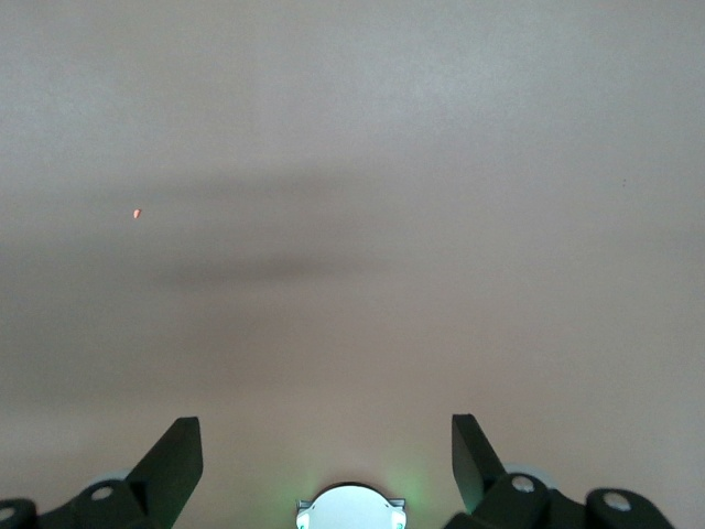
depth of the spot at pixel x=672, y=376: 63.9 centimeters
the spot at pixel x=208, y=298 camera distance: 60.9 centimeters
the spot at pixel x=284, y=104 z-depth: 53.1 centimeters
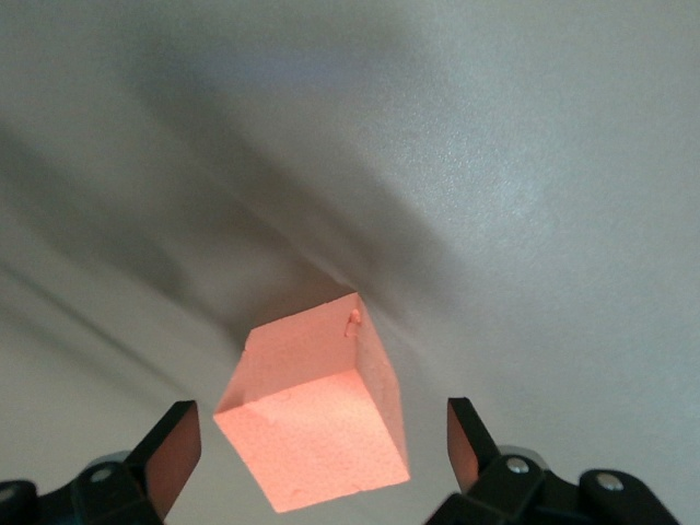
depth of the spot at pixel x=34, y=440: 23.4 centimeters
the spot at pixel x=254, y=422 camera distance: 14.5 centimeters
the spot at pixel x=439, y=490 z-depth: 24.3 centimeters
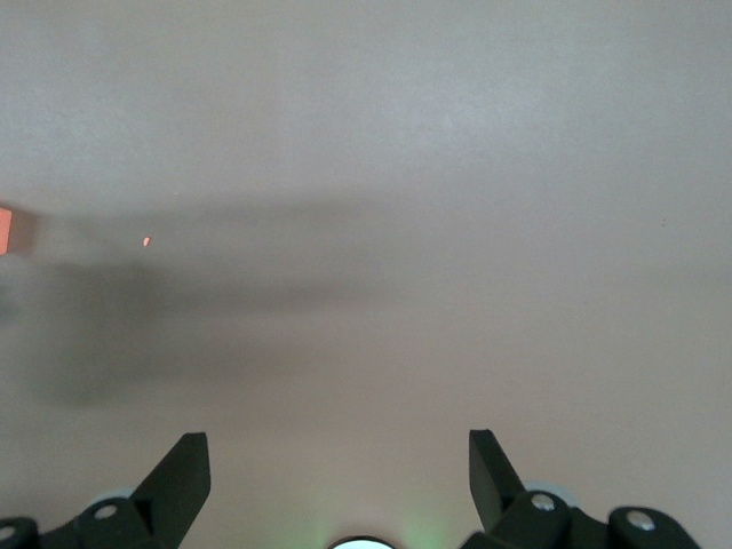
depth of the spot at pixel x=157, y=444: 63.9 centimeters
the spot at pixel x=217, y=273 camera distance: 57.3 centimeters
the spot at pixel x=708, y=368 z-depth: 59.0 centimeters
